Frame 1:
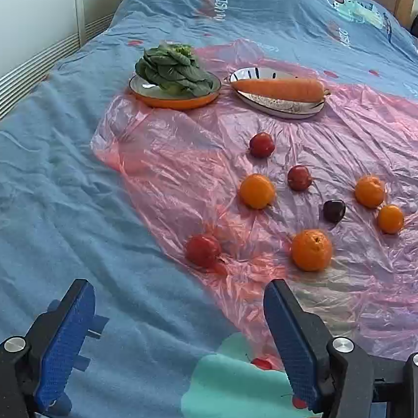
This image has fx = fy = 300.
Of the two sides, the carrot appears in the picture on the right.
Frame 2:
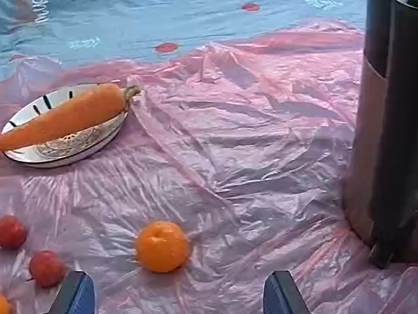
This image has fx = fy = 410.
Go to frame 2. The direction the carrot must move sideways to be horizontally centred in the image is right.
